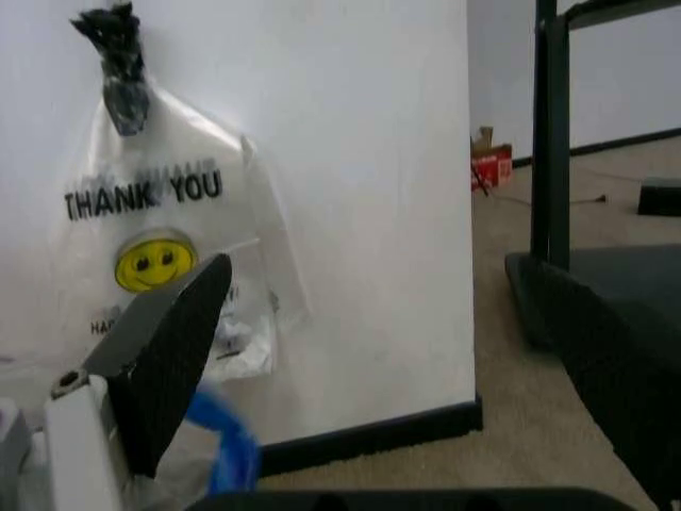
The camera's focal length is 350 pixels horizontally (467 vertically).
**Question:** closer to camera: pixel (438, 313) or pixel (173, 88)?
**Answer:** Pixel (173, 88) is in front.

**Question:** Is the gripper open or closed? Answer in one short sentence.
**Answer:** The gripper is open.

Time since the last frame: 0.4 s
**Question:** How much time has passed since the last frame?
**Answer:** 0.4 s

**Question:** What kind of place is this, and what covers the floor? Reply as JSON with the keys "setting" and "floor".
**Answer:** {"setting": "indoor room", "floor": "beige carpet"}

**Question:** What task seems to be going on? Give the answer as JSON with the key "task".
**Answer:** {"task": "reaching toward a plastic bag hanging on the wall"}

